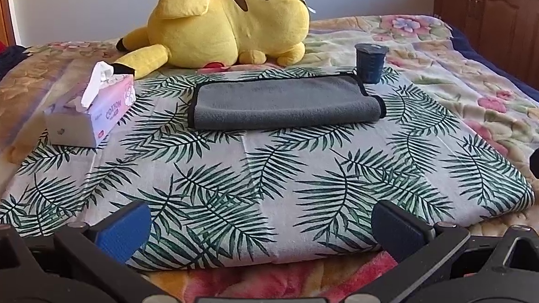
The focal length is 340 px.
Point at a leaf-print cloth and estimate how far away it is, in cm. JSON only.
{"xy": [231, 198], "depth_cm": 34.5}
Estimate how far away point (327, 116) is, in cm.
47.7
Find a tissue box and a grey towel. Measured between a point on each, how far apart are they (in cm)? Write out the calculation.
Tissue box: at (67, 125), depth ~ 41.4 cm
Grey towel: at (243, 111), depth ~ 47.4 cm
Difference in the image plane ~ 24.1 cm
Depth difference = 47.4 - 41.4 = 6.0 cm
Distance = sqrt(difference in the image plane**2 + depth difference**2) = sqrt(24.1**2 + 6.0**2) = 24.8 cm
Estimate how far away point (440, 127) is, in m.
0.479
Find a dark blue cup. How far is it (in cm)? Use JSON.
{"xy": [369, 55], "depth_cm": 60.2}
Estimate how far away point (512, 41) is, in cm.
120.7
